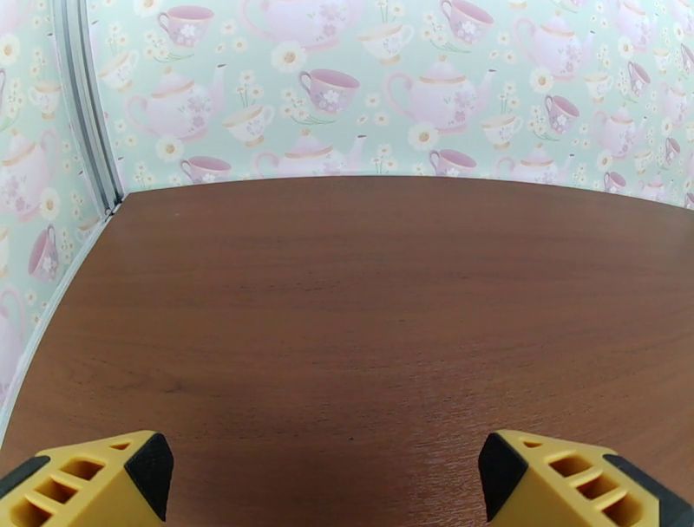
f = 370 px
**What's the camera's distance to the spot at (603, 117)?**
About 37.9cm.

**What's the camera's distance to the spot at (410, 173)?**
About 45.2cm.

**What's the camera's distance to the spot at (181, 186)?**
About 40.4cm.

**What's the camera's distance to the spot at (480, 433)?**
About 18.5cm.

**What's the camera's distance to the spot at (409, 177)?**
About 41.1cm.

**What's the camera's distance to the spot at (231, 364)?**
About 22.5cm.

